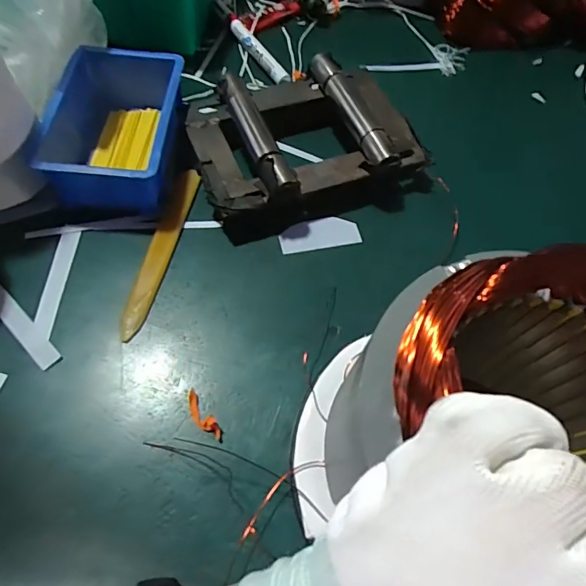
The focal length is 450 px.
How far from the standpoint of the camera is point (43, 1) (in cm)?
34.6

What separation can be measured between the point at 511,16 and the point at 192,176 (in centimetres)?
44.6

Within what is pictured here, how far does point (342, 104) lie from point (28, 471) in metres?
0.383

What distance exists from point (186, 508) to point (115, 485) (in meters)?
0.050

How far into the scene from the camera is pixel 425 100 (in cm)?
49.8

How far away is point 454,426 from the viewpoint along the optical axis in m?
0.123

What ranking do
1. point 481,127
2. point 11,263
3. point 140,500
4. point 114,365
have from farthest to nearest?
point 481,127 → point 11,263 → point 114,365 → point 140,500

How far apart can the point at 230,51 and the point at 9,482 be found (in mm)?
462

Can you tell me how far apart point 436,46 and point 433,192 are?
8.64 inches

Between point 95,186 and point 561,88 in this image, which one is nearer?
point 95,186

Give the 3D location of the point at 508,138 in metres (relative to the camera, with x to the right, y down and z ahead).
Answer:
(0.230, -0.165, 0.484)

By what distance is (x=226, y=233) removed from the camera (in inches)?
15.41

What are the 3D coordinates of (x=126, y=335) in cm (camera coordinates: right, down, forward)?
(-12.5, 3.2, 34.0)

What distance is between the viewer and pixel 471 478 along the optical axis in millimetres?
117

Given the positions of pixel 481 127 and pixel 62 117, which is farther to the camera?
pixel 481 127

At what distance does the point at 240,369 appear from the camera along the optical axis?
1.114ft

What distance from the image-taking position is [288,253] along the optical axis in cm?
38.6

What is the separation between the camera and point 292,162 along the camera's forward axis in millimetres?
427

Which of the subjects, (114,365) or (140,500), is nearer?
(140,500)

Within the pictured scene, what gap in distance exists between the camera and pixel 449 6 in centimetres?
53.1

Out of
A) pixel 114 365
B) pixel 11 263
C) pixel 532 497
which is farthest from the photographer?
pixel 11 263

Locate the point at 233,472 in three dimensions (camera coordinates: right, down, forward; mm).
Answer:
(-40, 120, 301)
